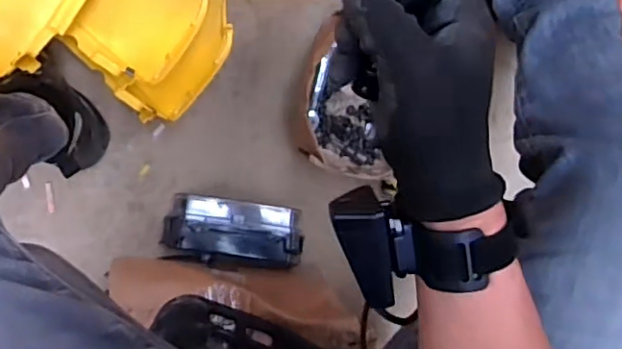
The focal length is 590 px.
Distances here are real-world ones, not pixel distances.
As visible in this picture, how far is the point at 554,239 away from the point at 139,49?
523mm

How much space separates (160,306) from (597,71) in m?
0.522

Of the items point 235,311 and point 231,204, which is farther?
point 231,204

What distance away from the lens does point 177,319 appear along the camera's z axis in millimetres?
660

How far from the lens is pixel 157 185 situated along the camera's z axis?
813 millimetres

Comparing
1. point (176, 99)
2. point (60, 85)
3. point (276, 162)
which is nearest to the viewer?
point (60, 85)

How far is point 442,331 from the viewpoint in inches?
14.33

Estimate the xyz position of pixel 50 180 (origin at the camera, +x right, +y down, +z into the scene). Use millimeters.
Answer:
(-352, 7, 784)

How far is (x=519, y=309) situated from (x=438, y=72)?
14.2 centimetres

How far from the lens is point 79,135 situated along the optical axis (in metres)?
0.694

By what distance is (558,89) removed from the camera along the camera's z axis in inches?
23.60

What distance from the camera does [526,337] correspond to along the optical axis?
0.351m

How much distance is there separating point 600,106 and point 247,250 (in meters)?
0.456

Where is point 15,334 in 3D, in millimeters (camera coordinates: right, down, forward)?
(-177, 94, 357)

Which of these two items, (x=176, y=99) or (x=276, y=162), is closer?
(x=176, y=99)

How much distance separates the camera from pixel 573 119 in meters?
0.569

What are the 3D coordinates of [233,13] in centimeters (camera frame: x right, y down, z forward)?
(-10.8, -22.2, 79.4)

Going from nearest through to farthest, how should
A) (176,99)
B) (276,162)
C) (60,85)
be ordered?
(60,85) < (176,99) < (276,162)

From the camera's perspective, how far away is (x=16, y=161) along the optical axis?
21.08 inches

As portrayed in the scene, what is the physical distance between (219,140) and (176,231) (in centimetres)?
13.9

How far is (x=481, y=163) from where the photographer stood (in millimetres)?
328

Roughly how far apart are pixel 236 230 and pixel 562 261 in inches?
16.91

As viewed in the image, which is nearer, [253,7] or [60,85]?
[60,85]
